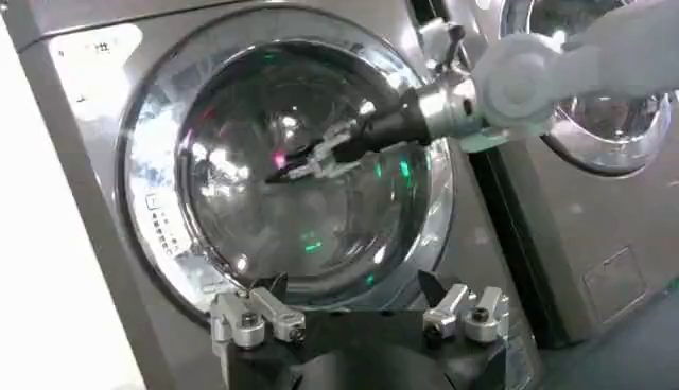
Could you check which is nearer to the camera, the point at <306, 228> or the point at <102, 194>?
The point at <102, 194>.
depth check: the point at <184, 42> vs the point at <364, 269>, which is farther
The point at <364, 269>.
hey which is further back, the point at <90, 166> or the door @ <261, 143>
The door @ <261, 143>.
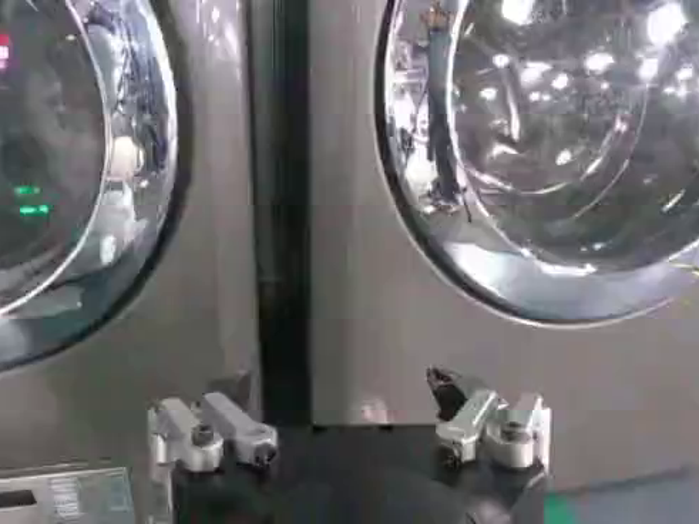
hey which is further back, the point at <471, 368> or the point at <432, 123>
The point at <471, 368>.
